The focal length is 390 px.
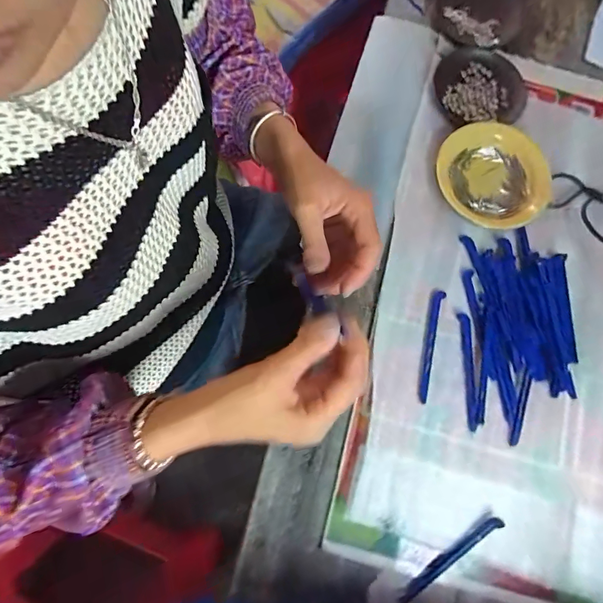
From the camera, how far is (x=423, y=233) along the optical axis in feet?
1.477

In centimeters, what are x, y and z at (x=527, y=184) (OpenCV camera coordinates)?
(26.7, -13.8, 46.3)

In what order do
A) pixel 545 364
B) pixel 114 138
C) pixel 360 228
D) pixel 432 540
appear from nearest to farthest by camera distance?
pixel 114 138 → pixel 360 228 → pixel 432 540 → pixel 545 364

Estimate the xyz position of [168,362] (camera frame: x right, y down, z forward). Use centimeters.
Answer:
(-13.4, 6.1, 39.6)

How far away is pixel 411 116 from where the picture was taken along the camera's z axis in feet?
1.576

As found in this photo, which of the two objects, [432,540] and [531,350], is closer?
[432,540]

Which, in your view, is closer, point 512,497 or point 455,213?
point 512,497

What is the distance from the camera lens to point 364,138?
0.472m

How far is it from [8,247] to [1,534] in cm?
18.3

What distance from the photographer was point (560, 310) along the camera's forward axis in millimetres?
434

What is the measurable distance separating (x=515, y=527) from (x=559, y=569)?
5.4cm

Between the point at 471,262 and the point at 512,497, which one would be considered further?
the point at 471,262

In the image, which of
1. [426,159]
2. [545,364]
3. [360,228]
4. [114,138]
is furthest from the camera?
[426,159]

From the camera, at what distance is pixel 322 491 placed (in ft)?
1.270

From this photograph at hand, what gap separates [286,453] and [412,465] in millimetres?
128

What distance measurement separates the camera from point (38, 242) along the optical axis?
7.87 inches

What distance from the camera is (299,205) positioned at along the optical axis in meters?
0.310

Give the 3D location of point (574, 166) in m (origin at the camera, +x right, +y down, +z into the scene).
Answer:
(0.336, -0.166, 0.484)

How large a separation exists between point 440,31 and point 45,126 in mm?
520

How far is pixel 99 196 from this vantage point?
0.231m

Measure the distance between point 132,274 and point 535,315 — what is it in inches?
15.99

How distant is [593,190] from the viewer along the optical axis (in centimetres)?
47.0

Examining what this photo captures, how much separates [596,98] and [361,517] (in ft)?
1.938
